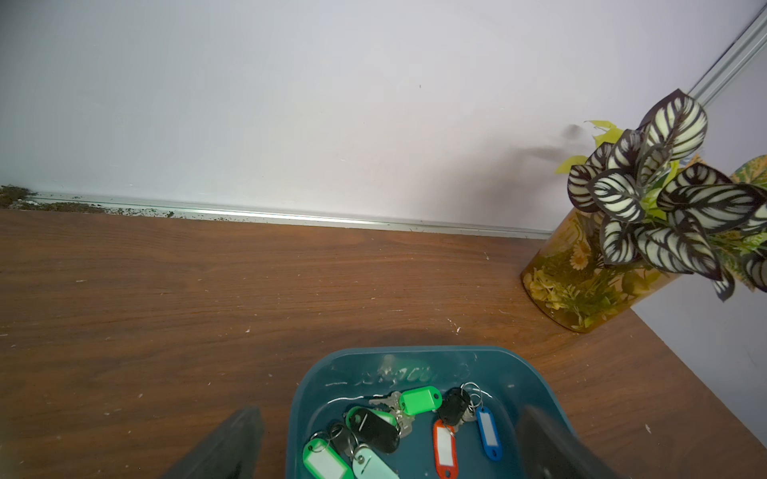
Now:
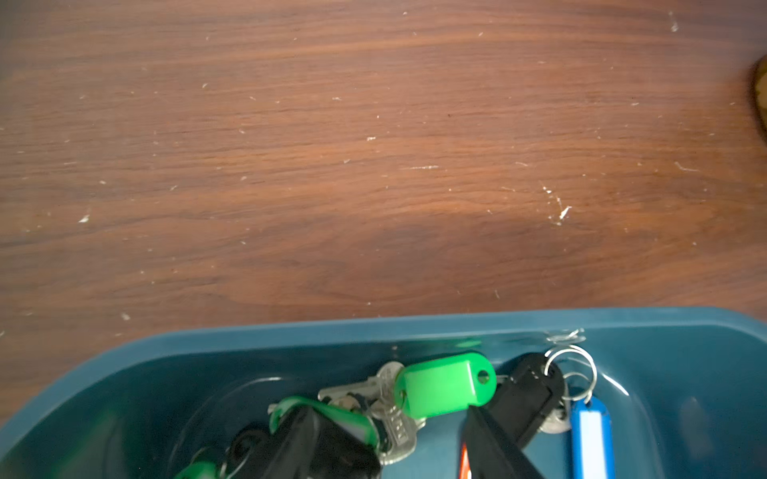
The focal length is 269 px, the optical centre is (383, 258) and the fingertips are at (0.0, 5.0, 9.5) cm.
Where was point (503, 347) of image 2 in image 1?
[441, 380]
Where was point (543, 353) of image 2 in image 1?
[459, 387]
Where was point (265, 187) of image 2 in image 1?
[329, 317]
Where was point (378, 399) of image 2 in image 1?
[393, 407]
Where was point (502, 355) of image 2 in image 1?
[442, 387]
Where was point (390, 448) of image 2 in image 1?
[400, 430]
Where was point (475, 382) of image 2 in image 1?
[433, 398]
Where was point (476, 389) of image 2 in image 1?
[433, 401]
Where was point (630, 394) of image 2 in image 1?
[495, 399]
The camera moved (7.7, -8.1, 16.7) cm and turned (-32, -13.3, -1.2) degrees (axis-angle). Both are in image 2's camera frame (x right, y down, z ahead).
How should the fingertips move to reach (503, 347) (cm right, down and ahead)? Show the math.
In image 1: (441, 380)
Lens distortion: small, but non-square pixels can throw off triangulation
Depth by eye ≈ 12.9 cm
Right of the camera ≈ 5.7 cm
Down from the camera ≈ 4.0 cm
From the fingertips = (right, down, depth) − fingertips = (5.7, 4.0, 12.9) − (0.0, 5.0, 9.5) = (5.7, -1.0, 3.4) cm
Between the fingers? no
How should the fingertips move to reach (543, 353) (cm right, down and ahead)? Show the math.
In image 1: (459, 387)
Lens distortion: small, but non-square pixels can throw off triangulation
Depth by eye ≈ 13.3 cm
Right of the camera ≈ 7.9 cm
Down from the camera ≈ 4.4 cm
From the fingertips = (right, down, depth) − fingertips = (7.9, 4.4, 13.3) − (0.0, 5.0, 9.5) = (7.9, -0.6, 3.8) cm
Between the fingers? no
